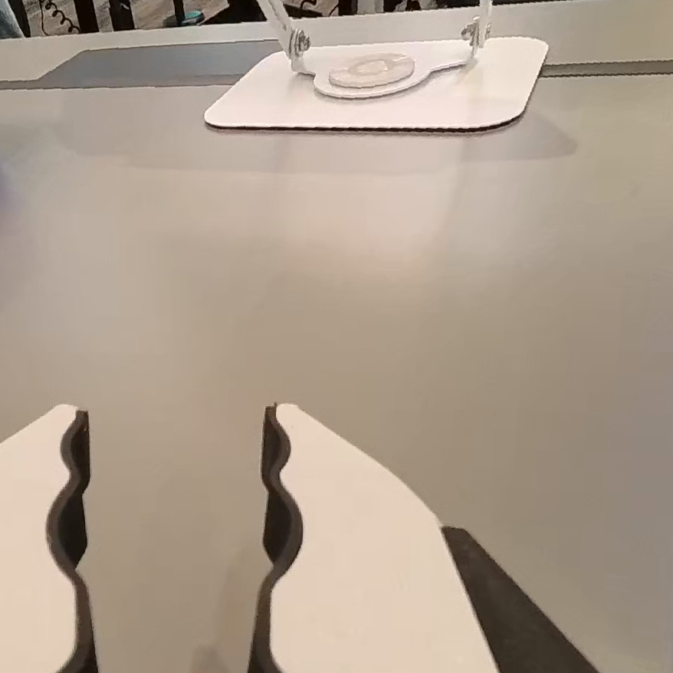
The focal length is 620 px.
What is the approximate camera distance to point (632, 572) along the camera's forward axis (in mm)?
199

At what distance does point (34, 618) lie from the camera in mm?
65

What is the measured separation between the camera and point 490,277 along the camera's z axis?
0.326m

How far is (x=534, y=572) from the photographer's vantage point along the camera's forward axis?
19.7 centimetres

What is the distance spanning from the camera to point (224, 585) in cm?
18.7

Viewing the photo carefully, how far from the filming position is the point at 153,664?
0.538 ft

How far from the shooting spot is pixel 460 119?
466 mm
